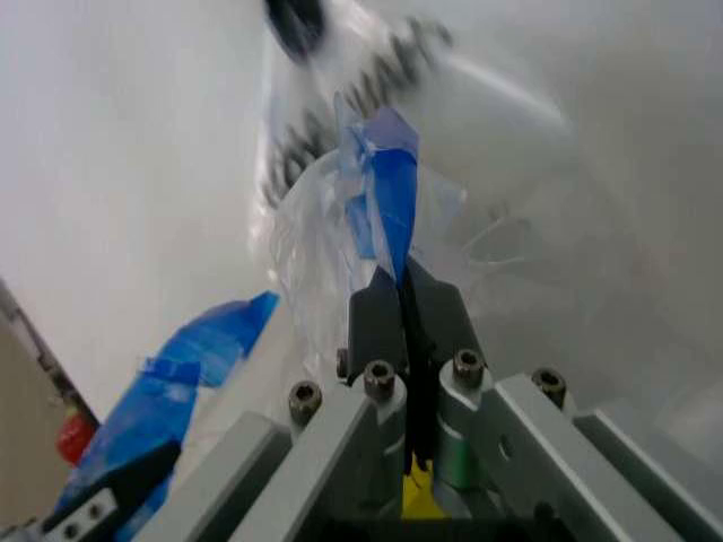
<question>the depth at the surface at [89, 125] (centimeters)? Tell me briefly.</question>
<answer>Looks like 51.7 cm.</answer>
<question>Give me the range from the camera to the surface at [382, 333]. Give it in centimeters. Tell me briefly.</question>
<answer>10.2 cm.</answer>
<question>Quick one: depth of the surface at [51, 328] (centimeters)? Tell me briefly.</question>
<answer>Somewhere near 74.1 cm.</answer>
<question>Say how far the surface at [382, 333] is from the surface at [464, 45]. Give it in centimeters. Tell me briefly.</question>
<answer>I get 22.4 cm.</answer>
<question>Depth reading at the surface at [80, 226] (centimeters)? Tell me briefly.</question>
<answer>Around 59.8 cm.</answer>
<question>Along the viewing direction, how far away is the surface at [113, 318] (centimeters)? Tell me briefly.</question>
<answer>65.0 cm from the camera.</answer>
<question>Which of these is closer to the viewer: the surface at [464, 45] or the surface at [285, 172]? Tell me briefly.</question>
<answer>the surface at [464, 45]</answer>
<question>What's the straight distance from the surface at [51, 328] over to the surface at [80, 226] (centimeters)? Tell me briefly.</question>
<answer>The distance is about 26.3 cm.</answer>
